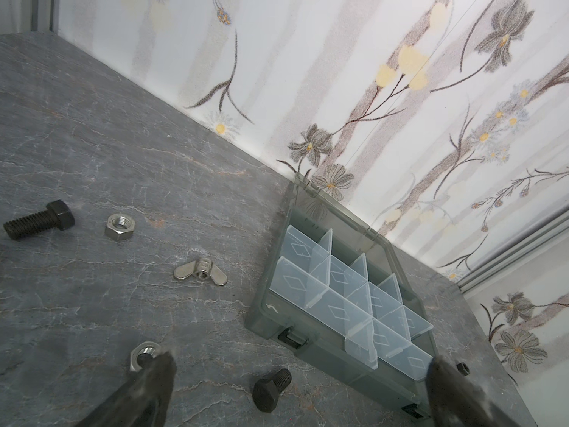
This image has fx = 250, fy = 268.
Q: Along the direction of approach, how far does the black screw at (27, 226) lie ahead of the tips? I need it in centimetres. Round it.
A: 13 cm more.
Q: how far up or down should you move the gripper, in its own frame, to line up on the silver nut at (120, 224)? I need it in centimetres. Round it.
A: Shift 3 cm down.
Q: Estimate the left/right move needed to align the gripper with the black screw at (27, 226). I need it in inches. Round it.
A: About 9 in to the left.
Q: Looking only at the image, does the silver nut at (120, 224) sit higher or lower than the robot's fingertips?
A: In the image, the silver nut at (120, 224) appears higher than the robot's fingertips.
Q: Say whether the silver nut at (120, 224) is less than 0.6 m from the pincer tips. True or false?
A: true
